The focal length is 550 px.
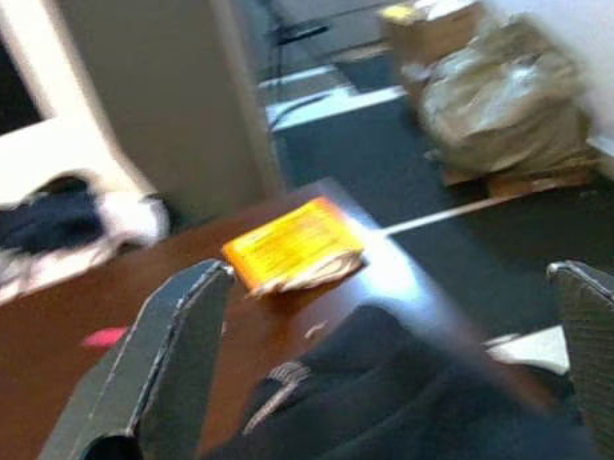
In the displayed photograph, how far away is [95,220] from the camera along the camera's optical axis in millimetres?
950

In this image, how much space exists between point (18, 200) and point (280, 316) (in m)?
0.752

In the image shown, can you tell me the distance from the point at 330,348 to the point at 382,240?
0.163 m

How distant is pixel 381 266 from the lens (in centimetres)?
52.8

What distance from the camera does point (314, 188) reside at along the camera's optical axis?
2.272ft

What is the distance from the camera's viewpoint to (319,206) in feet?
2.124

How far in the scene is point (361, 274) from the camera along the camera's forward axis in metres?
0.530

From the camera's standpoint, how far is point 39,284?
91.0 centimetres

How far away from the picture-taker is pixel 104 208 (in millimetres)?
986

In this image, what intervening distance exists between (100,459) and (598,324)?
0.078 m

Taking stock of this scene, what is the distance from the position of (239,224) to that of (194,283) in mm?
588

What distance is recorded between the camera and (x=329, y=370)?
41.7 cm

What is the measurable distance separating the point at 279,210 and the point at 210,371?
0.583 m

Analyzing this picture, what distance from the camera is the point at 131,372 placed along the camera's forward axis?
0.251ft

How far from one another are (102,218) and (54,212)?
0.265 ft

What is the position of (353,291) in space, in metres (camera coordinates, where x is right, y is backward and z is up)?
(0.044, -0.515, -0.058)

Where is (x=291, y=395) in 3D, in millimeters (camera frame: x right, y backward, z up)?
(-11, -393, -117)

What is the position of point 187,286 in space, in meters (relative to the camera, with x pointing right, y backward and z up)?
(-0.020, -0.095, -0.009)
